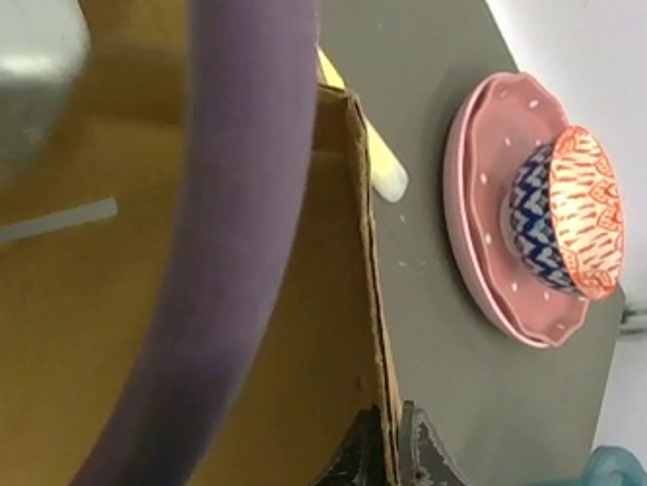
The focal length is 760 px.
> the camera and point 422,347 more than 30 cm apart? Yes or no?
Yes.
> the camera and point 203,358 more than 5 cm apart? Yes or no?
Yes.
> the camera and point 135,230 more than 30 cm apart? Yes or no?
No.
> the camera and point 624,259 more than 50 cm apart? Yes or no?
Yes.
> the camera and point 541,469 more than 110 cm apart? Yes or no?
No.
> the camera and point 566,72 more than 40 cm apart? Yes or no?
Yes.
